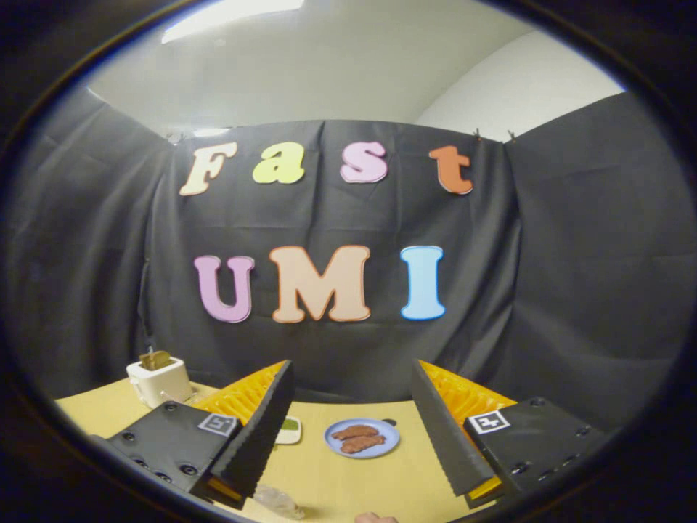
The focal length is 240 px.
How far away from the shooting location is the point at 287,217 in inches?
34.48

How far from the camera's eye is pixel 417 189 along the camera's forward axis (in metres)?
0.87

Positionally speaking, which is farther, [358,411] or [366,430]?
[358,411]

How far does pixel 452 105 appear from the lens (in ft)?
4.69

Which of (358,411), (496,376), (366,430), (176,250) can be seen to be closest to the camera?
(366,430)

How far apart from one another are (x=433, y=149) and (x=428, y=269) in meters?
0.62

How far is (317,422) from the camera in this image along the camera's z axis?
55.4 centimetres

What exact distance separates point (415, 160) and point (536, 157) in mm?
572

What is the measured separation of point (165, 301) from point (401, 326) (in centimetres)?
109.5

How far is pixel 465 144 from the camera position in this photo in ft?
3.00

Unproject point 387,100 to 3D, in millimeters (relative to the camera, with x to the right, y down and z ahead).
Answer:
(324, -1669, 1651)

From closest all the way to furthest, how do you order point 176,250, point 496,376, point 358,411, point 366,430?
point 366,430 < point 358,411 < point 496,376 < point 176,250

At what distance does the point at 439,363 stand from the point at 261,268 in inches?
31.20

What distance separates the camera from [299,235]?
0.87 metres

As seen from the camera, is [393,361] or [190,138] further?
[190,138]

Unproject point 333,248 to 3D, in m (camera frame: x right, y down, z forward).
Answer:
(-0.054, -0.053, 0.856)

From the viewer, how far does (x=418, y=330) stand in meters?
0.80

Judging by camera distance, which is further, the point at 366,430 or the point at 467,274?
the point at 467,274

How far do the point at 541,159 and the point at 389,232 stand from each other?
796 millimetres

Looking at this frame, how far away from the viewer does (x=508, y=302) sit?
2.688ft

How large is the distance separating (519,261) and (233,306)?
1.21 m

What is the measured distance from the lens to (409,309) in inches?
32.27

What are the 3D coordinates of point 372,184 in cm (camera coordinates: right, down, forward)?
(9.2, -34.5, 87.8)
